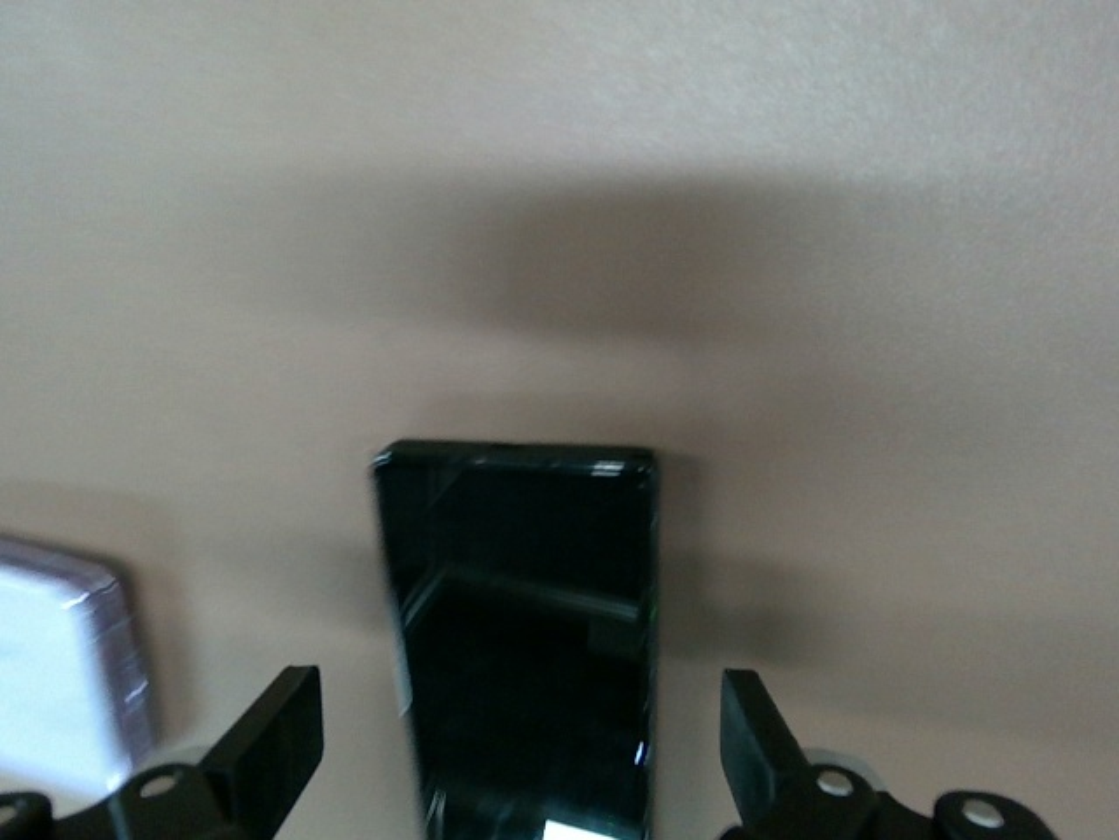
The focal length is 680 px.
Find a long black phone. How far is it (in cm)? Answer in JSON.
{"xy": [521, 629], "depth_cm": 17.1}
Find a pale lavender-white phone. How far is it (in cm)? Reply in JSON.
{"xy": [67, 657], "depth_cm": 20.9}
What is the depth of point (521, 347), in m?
0.16
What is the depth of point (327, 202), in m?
0.15
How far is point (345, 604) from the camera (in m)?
0.20
